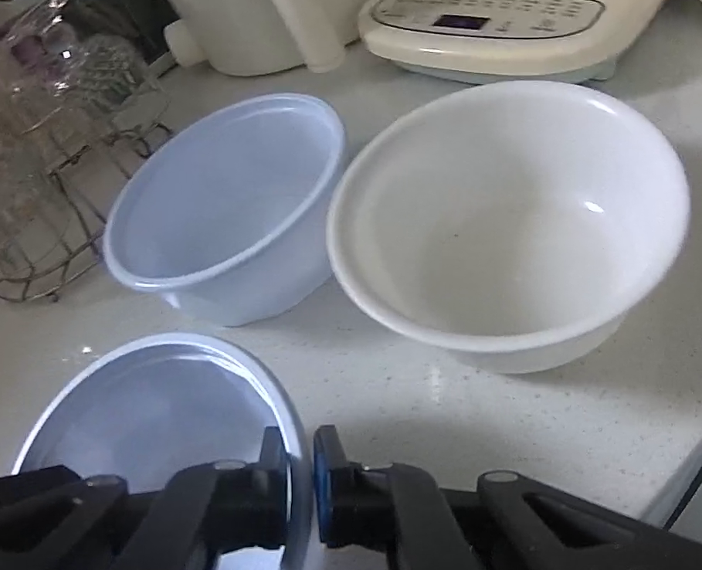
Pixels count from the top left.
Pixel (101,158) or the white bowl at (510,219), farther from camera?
pixel (101,158)
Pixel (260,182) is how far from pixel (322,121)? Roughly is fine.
approx. 2 inches
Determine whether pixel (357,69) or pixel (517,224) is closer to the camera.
pixel (517,224)
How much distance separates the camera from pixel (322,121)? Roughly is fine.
approx. 10 inches
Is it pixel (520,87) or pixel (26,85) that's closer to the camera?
pixel (520,87)
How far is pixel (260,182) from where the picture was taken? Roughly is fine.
approx. 11 inches
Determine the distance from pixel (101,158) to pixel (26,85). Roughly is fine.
approx. 3 inches
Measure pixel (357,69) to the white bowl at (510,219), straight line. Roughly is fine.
approx. 7 inches
